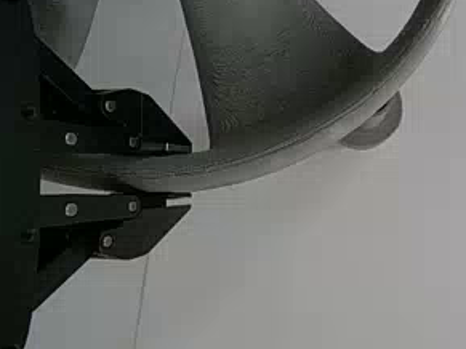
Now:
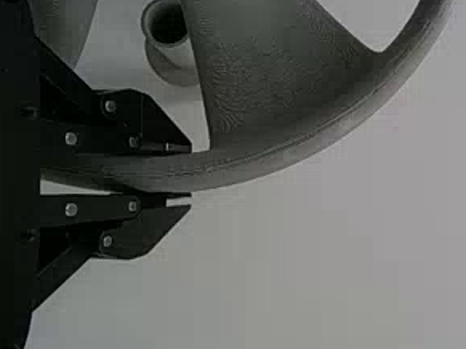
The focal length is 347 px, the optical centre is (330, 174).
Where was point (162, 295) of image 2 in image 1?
[294, 331]
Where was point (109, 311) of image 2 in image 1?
[244, 342]
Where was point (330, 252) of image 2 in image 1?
[455, 302]
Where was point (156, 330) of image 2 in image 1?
out of view
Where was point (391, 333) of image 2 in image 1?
out of view
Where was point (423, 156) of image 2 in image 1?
out of view
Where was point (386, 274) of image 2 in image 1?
out of view
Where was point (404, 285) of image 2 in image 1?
out of view
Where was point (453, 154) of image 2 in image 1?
out of view
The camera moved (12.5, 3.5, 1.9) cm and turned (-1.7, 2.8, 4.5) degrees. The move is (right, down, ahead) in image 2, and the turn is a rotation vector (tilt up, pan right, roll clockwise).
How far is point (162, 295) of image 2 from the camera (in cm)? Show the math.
In image 1: (294, 331)
Lens distortion: small
Without the rotation = (294, 331) rotated by (1.7, -2.8, -4.5) degrees = (289, 323)
Disparity in x = 289 − 162 = 127 px
Pixels from centre = 289 − 330 = -41 px
Depth = (focal length × move right − pixels from centre × move ahead) ÷ disparity = (347 × 12.5 − (-41) × 1.9) ÷ 127 = (4337.5 − (-77.9)) ÷ 127 = 4415.4 ÷ 127 = 34.8 cm
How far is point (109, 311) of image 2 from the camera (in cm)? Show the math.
In image 1: (244, 342)
Lens distortion: small
Without the rotation = (244, 342) rotated by (1.7, -2.8, -4.5) degrees = (240, 338)
Disparity in x = 240 − 109 = 131 px
Pixels from centre = 240 − 330 = -90 px
Depth = (focal length × move right − pixels from centre × move ahead) ÷ disparity = (347 × 12.5 − (-90) × 1.9) ÷ 131 = (4337.5 − (-171)) ÷ 131 = 4508.5 ÷ 131 = 34.4 cm
